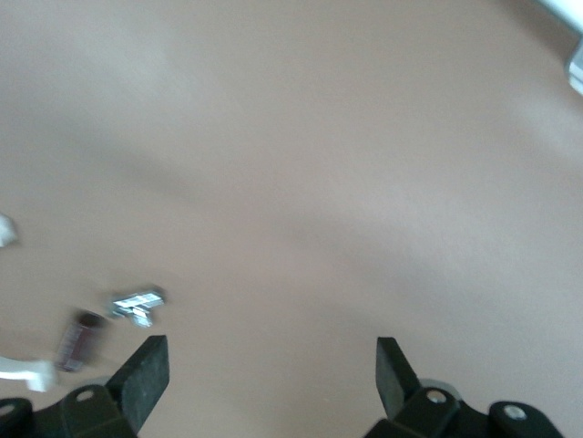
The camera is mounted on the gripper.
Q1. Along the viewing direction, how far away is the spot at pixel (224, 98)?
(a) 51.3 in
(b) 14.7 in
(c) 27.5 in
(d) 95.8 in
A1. b

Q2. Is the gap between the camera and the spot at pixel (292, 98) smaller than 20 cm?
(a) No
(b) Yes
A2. a

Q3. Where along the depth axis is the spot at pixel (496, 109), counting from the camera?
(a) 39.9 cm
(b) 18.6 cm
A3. a

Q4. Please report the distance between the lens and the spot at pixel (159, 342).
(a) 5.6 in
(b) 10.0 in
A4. a

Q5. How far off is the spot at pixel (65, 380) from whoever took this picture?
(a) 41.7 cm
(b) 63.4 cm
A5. a

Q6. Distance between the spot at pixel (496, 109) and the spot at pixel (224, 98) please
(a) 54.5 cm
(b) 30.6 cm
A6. b

